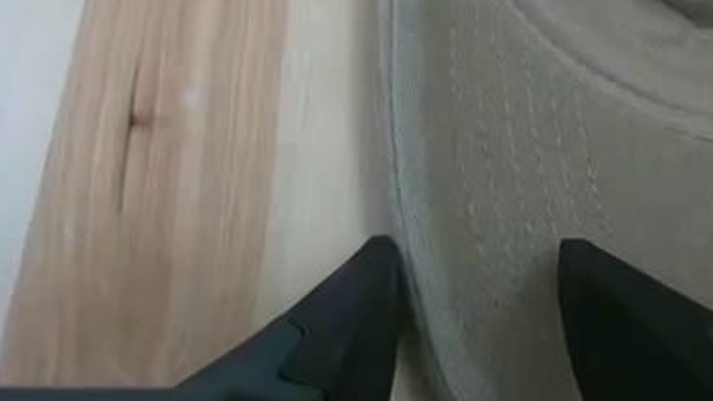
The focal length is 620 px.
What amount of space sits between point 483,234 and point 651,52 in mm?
48

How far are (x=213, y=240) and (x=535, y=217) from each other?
0.056m

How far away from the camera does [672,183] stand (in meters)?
0.107

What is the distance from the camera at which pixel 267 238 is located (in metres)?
0.110

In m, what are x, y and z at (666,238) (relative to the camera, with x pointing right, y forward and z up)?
(0.055, 0.106, -0.007)

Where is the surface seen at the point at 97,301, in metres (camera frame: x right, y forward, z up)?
(-0.041, 0.106, -0.016)

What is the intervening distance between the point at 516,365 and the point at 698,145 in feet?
0.174

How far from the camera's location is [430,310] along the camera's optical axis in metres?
0.103

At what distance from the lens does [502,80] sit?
0.363 ft

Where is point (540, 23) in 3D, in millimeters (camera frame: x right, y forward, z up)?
(35, 111, 33)

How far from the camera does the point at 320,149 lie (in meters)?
0.113

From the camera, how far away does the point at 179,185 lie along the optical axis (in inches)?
4.37

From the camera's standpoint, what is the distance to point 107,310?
106 mm

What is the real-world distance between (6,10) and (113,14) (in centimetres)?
1.8

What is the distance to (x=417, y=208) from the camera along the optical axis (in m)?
0.107

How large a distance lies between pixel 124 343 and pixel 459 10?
82 millimetres

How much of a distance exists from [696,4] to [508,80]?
0.135 ft

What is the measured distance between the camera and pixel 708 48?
111 mm
